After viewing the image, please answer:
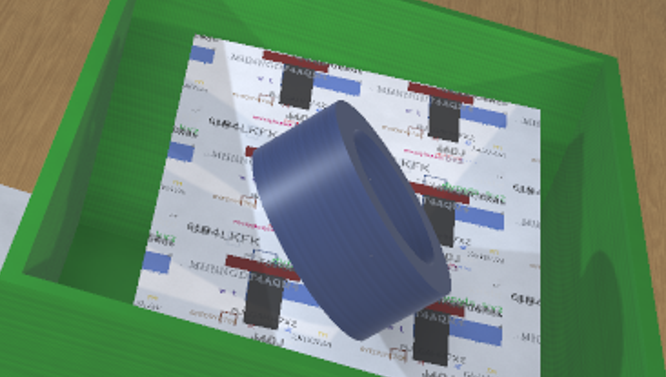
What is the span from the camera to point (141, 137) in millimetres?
1160

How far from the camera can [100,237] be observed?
1.189 meters

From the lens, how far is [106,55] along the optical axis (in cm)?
94.6

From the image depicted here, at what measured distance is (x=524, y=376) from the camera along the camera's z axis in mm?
928

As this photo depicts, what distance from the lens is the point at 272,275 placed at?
0.940 meters

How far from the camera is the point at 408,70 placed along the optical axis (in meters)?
1.125

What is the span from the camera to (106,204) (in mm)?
1187
